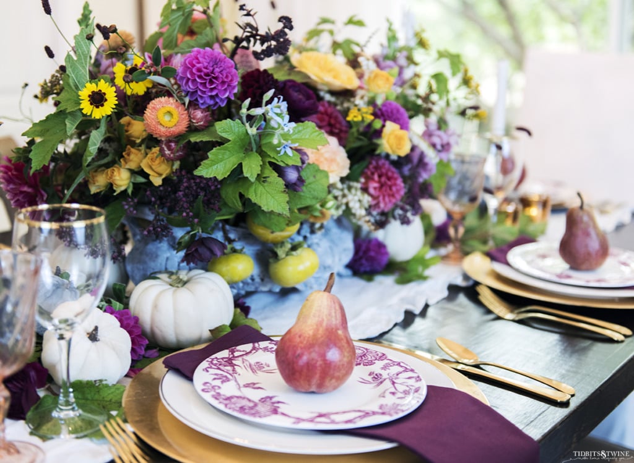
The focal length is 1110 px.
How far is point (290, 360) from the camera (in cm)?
100.4
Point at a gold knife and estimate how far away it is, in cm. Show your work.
Position in the image: (488, 376)
Edge pixels: (374, 341), (568, 400)
Size in pixels = √((568 − 374)² + (400 − 341)²) = 203 px
Real size ≈ 20.6 cm
Depth = focal length × real size ÷ size in pixels = 1110 × 20.6 ÷ 203 = 112.6 cm
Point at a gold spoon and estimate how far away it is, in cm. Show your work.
Position in the image: (475, 360)
Edge pixels: (436, 342), (573, 390)
Size in pixels = √((573 − 436)² + (390 − 342)²) = 145 px
Real size ≈ 15.8 cm
Depth = focal length × real size ÷ size in pixels = 1110 × 15.8 ÷ 145 = 121.0 cm
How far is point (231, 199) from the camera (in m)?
1.258
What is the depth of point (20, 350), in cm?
91.7
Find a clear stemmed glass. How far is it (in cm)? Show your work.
Position in the image: (66, 296)
Edge pixels: (64, 204), (68, 436)
Size in pixels = √((68 − 64)² + (436 − 204)²) = 232 px
Real size ≈ 20.7 cm
Depth = focal length × real size ÷ size in pixels = 1110 × 20.7 ÷ 232 = 99.0 cm
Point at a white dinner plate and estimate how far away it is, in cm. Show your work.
Position in the image: (278, 436)
Edge pixels: (174, 416), (453, 388)
Size in pixels = √((453 − 174)² + (416 − 388)²) = 280 px
Real size ≈ 24.3 cm
Depth = focal length × real size ÷ size in pixels = 1110 × 24.3 ÷ 280 = 96.3 cm
